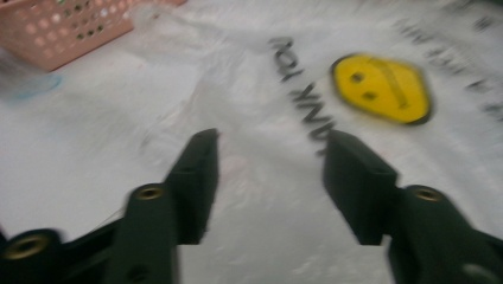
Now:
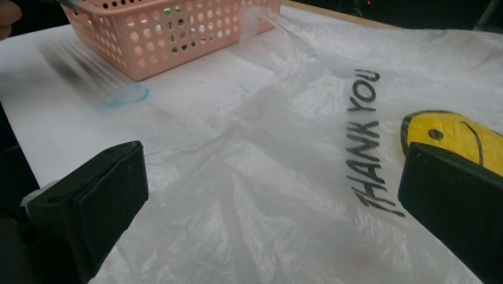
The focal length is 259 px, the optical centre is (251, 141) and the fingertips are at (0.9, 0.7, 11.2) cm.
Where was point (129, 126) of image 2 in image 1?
[42, 111]
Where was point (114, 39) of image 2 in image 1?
[11, 33]
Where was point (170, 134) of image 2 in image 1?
[80, 112]
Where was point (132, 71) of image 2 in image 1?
[40, 62]
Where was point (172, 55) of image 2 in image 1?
[79, 41]
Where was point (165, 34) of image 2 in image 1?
[65, 22]
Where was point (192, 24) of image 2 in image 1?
[92, 9]
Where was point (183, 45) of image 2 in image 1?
[89, 30]
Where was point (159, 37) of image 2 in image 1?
[59, 25]
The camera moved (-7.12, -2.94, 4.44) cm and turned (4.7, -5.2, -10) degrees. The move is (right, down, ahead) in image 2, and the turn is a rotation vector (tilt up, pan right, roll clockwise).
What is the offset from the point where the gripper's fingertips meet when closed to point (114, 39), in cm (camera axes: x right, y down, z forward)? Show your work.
Match in image 1: (11, 33)
Lens distortion: small
Without the rotation = (11, 33) rotated by (-4.7, 5.2, 10) degrees = (76, 30)
Disparity in x = 76 − 114 = -38 px
Pixels from centre = 76 − 251 = -175 px
Depth = (focal length × move right − pixels from centre × move ahead) / disparity = (259 × (-7.12) − (-175) × 4.44) / (-38) = (-1844.08 − (-777)) / (-38) = -1067.08 / (-38) = 28.1 cm
Right of the camera ≈ -15.0 cm
Down from the camera ≈ -11.3 cm
Offset = (right, down, depth) − fingertips = (-15.0, -11.3, 28.1) − (0.9, 0.7, 11.2) = (-15.9, -12.0, 16.9) cm
Between the fingers? no
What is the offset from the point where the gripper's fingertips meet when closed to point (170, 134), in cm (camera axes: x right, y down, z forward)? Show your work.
Match in image 1: (80, 112)
Lens distortion: small
Without the rotation = (80, 112) rotated by (-4.7, 5.2, 10) degrees = (119, 109)
Disparity in x = 119 − 170 = -51 px
Pixels from centre = 119 − 251 = -132 px
Depth = (focal length × move right − pixels from centre × move ahead) / disparity = (259 × (-7.12) − (-132) × 4.44) / (-51) = (-1844.08 − (-586.08)) / (-51) = -1258 / (-51) = 24.7 cm
Right of the camera = (x − centre x) × depth / focal length = (170 − 251) × 24.7 / 259 = -7.7 cm
Down from the camera = (y − centre y) × depth / focal length = (134 − 141) × 24.7 / 259 = -0.7 cm
Offset = (right, down, depth) − fingertips = (-7.7, -0.7, 24.7) − (0.9, 0.7, 11.2) = (-8.6, -1.4, 13.5) cm
Between the fingers? no
